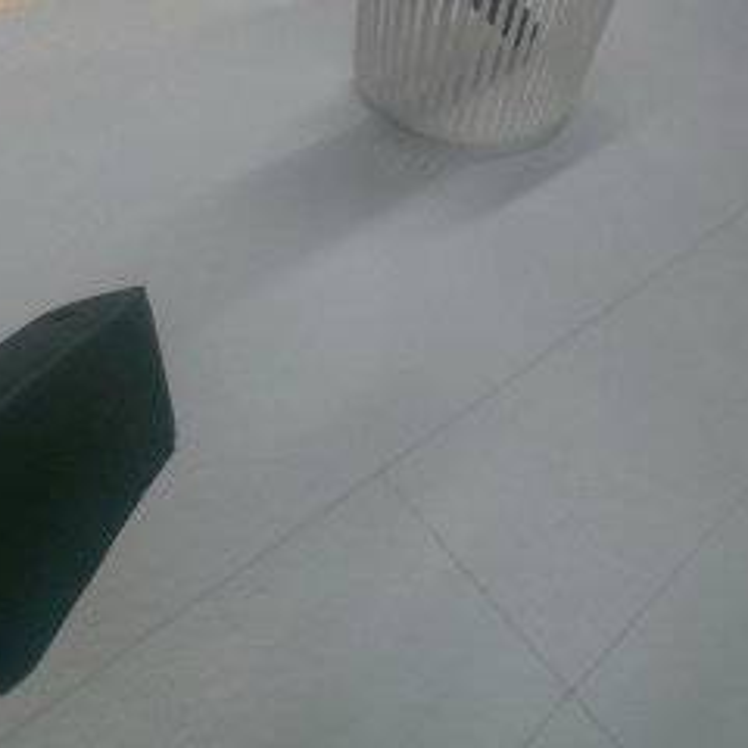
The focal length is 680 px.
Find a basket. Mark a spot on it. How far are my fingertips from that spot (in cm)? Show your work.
Where the fingertips would meet: pixel (491, 344), depth ~ 10.8 cm
Basket: pixel (487, 73), depth ~ 29.7 cm
Ahead = object depth - fingertip depth = 29.7 - 10.8 = 18.9 cm
Right of the fingertips ~ 0.7 cm
Down from the fingertips ~ -12.8 cm
Distance = sqrt(ahead**2 + right**2 + down**2) = sqrt(18.9**2 + 0.7**2 + (-12.8)**2) = 22.8 cm
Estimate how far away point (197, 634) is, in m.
0.193
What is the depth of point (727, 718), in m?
0.212
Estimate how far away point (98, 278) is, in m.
0.251
